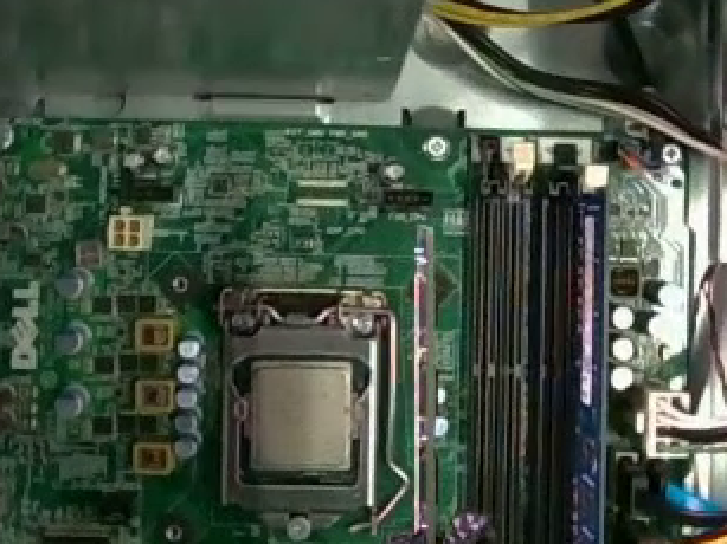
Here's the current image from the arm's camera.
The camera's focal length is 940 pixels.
please estimate depth for pixel x=327, y=46
[centimeters] 20.4 cm
How far away from the viewer does pixel x=645, y=140 sit (centimeters)? 28.6 cm
How far is pixel x=110, y=287 from where the picture was taken (centimeters)? 28.6 cm
hey which is further back, pixel x=282, y=8 or pixel x=557, y=329 pixel x=557, y=329
distance from pixel x=723, y=263 to pixel x=327, y=46 (centimeters)? 16.0 cm
I want to know how far pixel x=723, y=263 is from the camera. [centimeters] 29.6 cm
